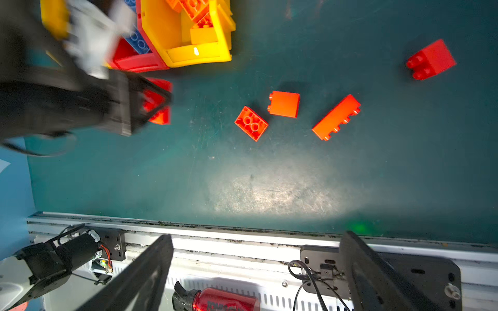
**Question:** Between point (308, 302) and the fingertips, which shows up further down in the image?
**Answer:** point (308, 302)

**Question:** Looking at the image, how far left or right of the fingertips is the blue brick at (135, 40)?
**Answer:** left 8.0 inches

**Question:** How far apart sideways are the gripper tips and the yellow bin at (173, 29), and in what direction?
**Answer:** left 5.1 inches

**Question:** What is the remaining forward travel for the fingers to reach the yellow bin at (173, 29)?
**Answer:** around 11.8 inches

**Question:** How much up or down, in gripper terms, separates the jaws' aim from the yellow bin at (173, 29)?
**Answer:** up 4.7 inches

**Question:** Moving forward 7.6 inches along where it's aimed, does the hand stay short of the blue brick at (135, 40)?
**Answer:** yes

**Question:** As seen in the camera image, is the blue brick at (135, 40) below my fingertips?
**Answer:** no

